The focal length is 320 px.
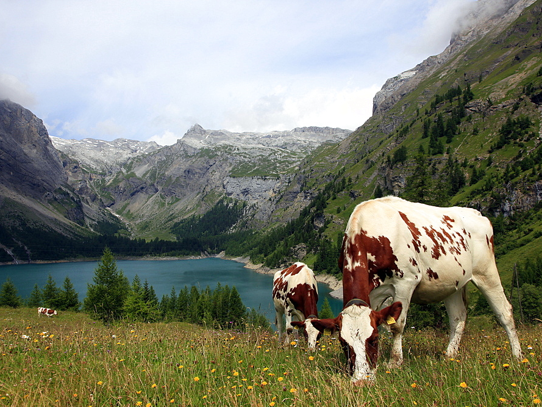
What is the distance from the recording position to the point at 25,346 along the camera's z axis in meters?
6.62

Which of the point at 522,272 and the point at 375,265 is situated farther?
the point at 522,272

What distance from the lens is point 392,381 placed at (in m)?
4.81

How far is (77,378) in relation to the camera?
465 cm

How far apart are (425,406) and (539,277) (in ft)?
211

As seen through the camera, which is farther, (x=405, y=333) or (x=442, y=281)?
(x=405, y=333)

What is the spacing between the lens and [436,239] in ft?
25.7

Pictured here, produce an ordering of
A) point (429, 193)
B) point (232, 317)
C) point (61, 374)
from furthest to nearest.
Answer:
point (232, 317) > point (429, 193) > point (61, 374)

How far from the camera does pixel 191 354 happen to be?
5897 mm

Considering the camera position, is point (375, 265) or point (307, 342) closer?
point (375, 265)

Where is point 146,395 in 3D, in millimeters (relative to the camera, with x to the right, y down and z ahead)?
(-1579, 2451, 4143)

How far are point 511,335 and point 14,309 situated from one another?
48.4 metres

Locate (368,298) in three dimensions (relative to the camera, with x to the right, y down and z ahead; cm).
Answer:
(193, 188, 628)

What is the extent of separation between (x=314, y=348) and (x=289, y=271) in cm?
858

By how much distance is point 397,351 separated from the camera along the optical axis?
6.32 m

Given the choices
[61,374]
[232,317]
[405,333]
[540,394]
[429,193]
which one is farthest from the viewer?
[232,317]

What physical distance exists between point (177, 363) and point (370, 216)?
5.04 meters

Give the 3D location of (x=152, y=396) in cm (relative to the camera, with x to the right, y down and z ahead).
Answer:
(-154, 251, 424)

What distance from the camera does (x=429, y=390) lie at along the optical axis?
13.1ft

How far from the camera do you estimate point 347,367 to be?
5.30 m

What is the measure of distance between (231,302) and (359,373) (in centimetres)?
5507

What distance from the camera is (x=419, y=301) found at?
8.00 m

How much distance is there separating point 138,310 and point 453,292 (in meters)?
41.4
